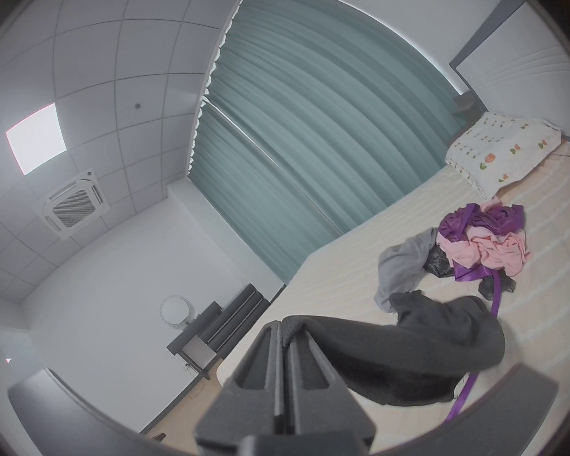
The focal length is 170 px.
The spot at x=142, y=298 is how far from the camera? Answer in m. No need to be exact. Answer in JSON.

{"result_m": 2.1}

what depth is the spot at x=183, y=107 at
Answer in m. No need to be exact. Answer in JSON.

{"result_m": 1.8}

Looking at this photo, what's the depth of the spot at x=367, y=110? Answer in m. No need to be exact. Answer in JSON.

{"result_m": 1.2}

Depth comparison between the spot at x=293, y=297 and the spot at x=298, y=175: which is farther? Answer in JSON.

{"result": "spot at x=298, y=175"}

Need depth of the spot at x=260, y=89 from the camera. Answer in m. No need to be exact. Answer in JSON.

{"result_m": 1.5}

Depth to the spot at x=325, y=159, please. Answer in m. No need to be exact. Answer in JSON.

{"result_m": 1.6}

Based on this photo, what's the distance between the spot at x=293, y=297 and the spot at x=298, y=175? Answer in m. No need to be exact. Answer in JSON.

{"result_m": 1.3}

